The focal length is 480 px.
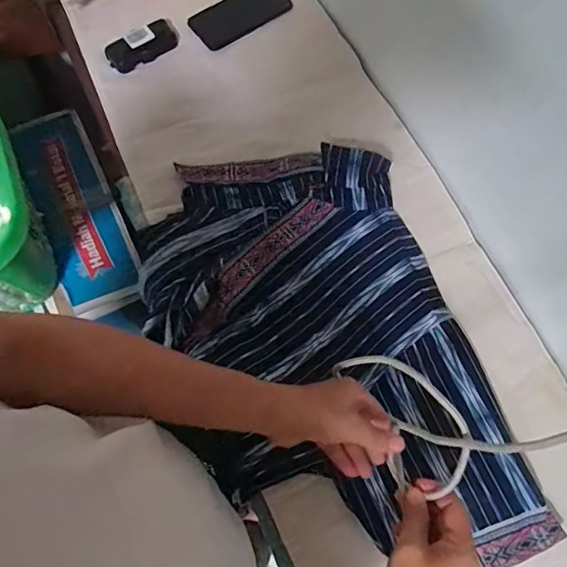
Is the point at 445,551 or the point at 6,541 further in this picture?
the point at 445,551

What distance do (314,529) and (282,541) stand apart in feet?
0.120

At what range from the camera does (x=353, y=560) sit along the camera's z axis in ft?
1.712

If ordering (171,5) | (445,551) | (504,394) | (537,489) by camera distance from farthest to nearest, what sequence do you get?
(171,5), (504,394), (537,489), (445,551)

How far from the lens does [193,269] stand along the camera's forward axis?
0.607 metres

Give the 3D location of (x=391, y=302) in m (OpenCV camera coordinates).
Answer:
(0.142, 0.024, 0.618)

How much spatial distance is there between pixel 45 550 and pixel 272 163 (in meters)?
0.533

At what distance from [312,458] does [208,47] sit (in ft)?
2.058

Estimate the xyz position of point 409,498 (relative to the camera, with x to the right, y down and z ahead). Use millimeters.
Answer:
(117, 196, 438)

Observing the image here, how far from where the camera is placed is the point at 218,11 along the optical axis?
0.745 metres

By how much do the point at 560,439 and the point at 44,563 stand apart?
33.7 centimetres

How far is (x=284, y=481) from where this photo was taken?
0.543 metres

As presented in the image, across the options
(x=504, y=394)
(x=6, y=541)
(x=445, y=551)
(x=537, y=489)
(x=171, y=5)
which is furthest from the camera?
(x=171, y=5)

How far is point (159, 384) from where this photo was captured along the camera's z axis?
42.6 centimetres

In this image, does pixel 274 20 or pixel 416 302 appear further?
pixel 274 20

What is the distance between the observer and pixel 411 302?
0.616 m

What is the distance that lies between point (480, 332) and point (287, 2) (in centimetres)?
60.1

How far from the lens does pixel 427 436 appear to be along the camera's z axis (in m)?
0.465

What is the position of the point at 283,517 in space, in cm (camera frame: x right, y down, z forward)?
(0.1, 25.8, 53.8)

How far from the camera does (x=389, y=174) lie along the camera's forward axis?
64.9 cm

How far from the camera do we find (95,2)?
0.748 metres

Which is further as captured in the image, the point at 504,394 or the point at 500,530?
the point at 504,394

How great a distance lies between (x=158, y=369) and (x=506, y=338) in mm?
438
